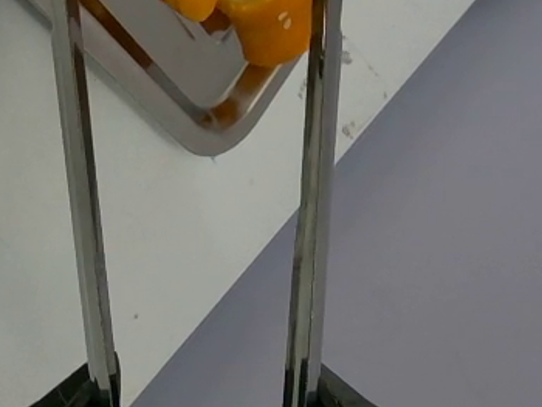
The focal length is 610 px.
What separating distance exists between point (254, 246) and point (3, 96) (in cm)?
21.1

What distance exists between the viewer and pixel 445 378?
380 millimetres

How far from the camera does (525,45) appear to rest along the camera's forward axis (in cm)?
51.7

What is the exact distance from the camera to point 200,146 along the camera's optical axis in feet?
0.94

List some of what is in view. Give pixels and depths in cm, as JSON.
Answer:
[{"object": "tray", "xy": [164, 67], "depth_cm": 25.7}]

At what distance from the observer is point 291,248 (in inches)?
17.33

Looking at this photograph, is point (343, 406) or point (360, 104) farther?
point (360, 104)

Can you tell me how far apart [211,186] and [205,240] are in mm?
35

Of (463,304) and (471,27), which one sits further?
(471,27)

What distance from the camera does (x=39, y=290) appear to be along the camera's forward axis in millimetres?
256

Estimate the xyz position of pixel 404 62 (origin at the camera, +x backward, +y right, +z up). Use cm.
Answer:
(-44.0, 9.0, 9.6)

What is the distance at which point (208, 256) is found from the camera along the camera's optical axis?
35.1 centimetres

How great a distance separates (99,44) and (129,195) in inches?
3.00

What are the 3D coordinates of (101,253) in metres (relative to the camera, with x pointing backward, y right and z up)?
(-0.283, -0.081, -0.023)

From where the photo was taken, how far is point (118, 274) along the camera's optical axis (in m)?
0.29

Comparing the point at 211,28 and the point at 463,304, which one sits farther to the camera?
the point at 463,304

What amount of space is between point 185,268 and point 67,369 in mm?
84

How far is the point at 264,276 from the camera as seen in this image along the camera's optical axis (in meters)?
0.43
